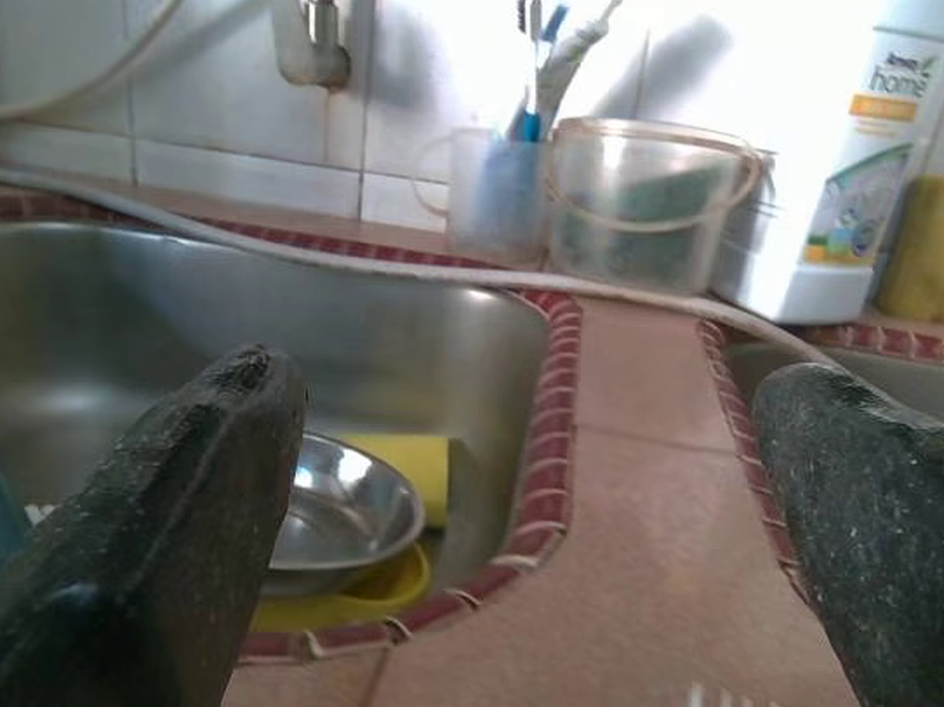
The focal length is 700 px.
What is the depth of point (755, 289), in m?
0.420
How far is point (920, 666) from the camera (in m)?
0.067
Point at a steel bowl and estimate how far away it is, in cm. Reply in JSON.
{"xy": [355, 511], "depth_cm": 36.2}
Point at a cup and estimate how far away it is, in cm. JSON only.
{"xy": [494, 216], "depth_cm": 45.9}
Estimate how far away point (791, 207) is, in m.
0.396
